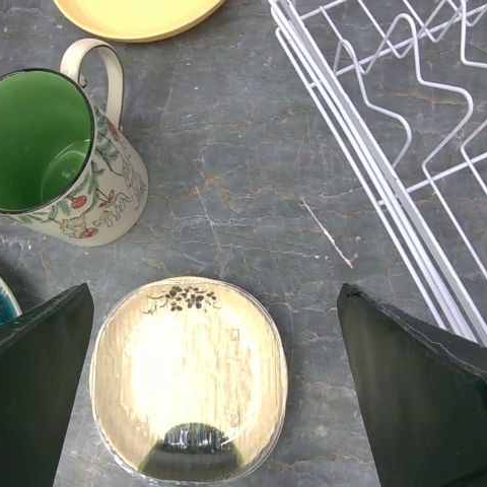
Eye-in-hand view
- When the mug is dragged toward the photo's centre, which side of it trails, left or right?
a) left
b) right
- a) left
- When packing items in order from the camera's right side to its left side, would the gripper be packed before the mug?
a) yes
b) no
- a) yes
